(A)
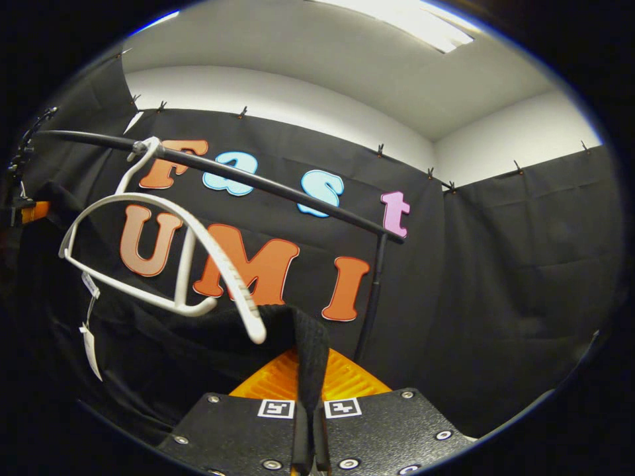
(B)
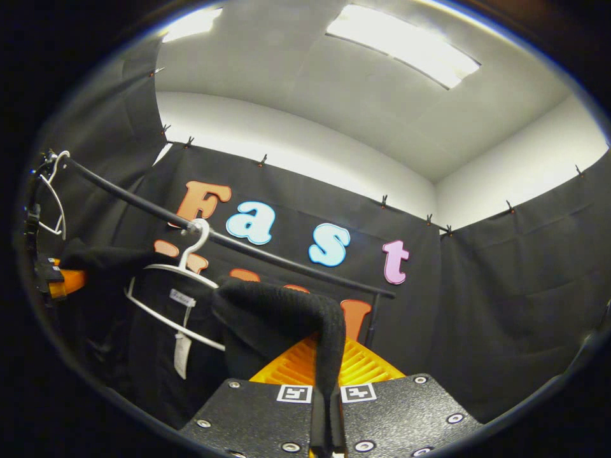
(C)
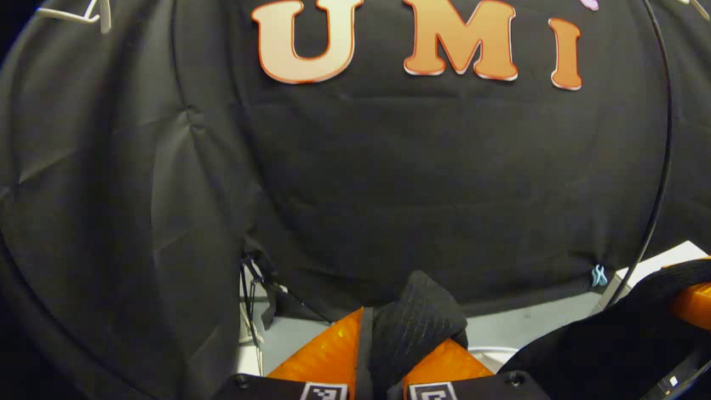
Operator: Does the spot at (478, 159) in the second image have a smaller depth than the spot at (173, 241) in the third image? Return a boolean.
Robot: False
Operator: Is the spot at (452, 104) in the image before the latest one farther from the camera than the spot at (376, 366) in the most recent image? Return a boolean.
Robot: True
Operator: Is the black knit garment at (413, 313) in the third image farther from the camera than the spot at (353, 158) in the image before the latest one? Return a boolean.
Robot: False
